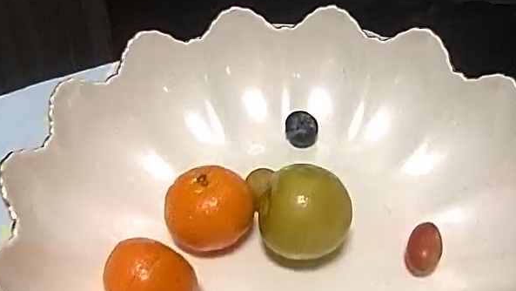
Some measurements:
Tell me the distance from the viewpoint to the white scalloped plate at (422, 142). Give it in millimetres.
312 mm
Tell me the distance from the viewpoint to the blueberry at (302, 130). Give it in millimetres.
325 mm
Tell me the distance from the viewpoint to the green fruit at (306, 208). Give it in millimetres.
250 mm
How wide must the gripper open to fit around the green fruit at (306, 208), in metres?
0.045 m
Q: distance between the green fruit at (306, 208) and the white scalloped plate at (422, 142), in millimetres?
104 mm
